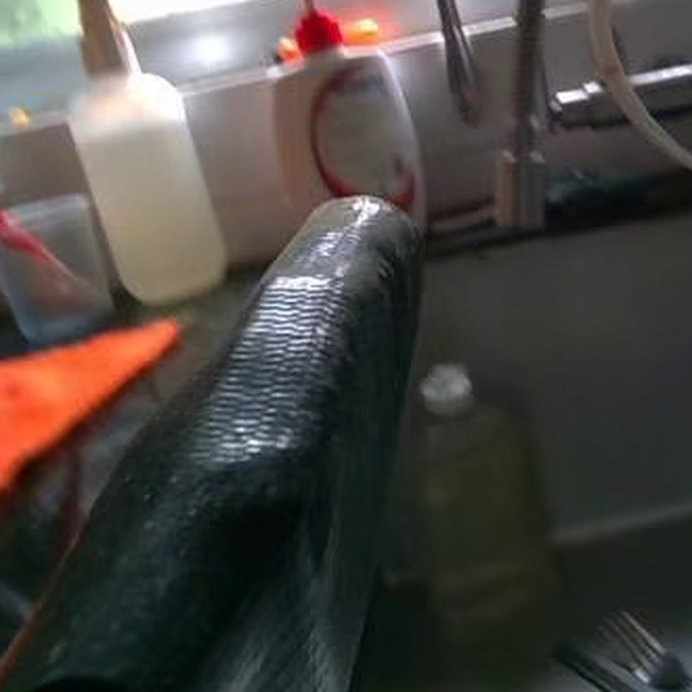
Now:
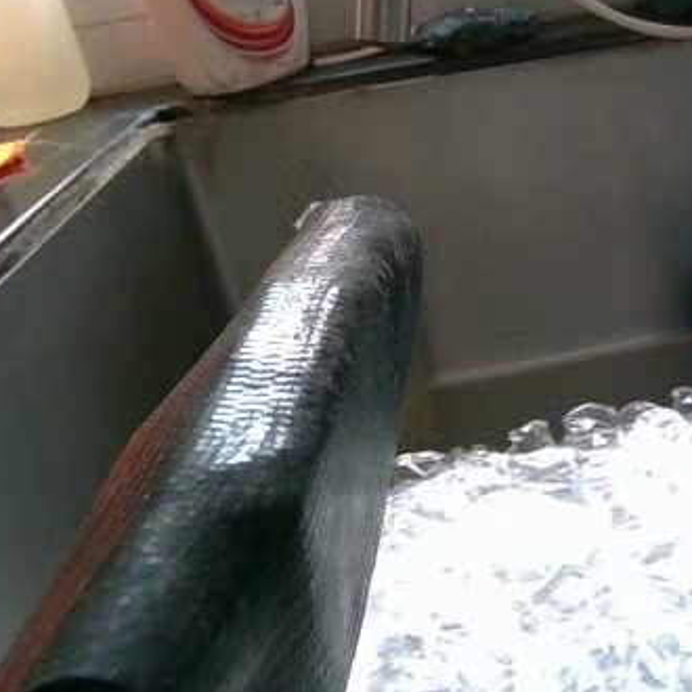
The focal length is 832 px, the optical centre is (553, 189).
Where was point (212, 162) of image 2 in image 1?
hidden
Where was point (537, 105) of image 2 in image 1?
[647, 262]
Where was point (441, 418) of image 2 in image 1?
[563, 580]
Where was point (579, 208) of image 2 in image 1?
out of view
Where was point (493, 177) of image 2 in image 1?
[607, 333]
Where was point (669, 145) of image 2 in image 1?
out of view
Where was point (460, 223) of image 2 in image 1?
[575, 379]
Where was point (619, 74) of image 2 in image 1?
out of view
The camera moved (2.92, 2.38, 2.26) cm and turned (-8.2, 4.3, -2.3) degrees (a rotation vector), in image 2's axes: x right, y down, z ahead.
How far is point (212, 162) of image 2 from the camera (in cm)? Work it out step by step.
Match in image 1: hidden, so can't triangulate
Depth by eye ≈ 50.0 cm
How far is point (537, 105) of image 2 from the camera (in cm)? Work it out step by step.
Match in image 1: (647, 262)
Lens distortion: small
With the camera's turn undone = (647, 262) rotated by (8.2, -4.3, 2.3) degrees = (583, 145)
Shift in x = 583 - 537 = 46 px
Pixels from centre = 583 - 553 = 30 px
Depth = (focal length * move right - pixels from centre * move ahead) / shift = (832 * 2.92 - 30 * 2.26) / 46 = (2429.44 - 67.8) / 46 = 2361.64 / 46 = 51.3 cm
